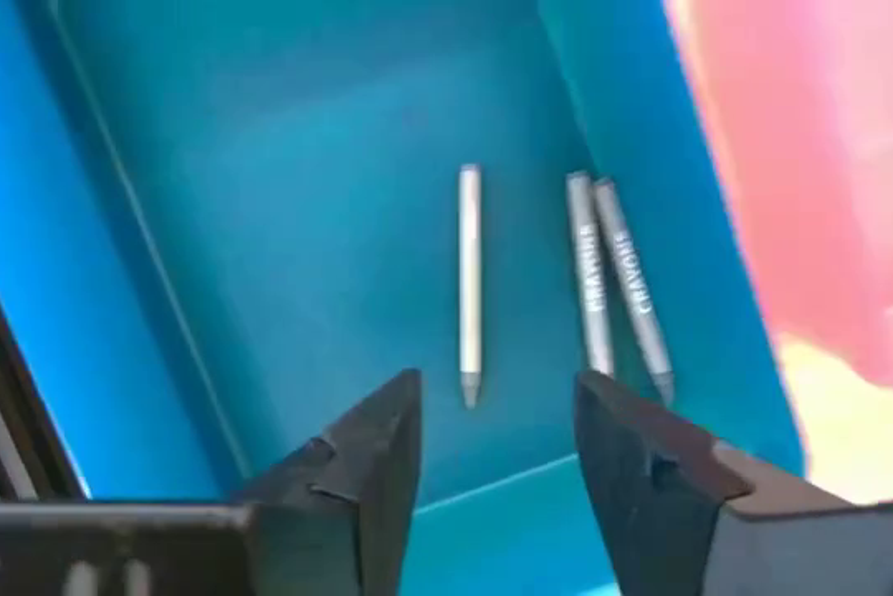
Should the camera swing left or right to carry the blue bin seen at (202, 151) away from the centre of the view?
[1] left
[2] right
2
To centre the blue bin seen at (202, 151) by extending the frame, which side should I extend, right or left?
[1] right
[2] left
2
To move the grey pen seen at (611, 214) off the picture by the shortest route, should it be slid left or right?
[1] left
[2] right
2
